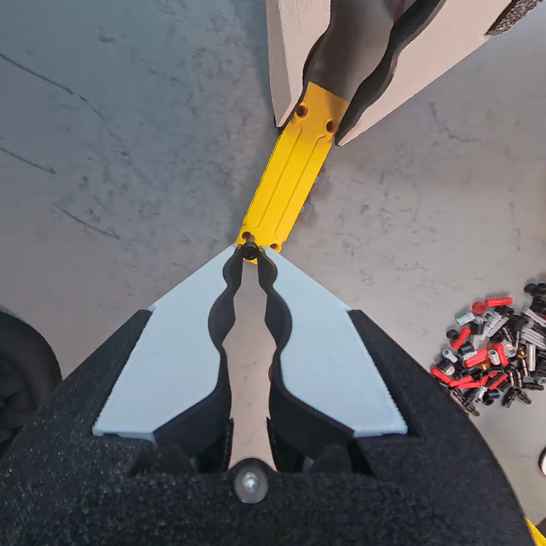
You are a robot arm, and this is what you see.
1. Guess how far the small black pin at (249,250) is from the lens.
Roughly 5.7 inches
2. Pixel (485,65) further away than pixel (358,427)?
Yes
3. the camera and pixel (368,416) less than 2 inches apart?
No
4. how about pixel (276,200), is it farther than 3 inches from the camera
Yes
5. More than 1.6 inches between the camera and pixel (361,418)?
Yes
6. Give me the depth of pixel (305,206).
Roughly 6.8 inches
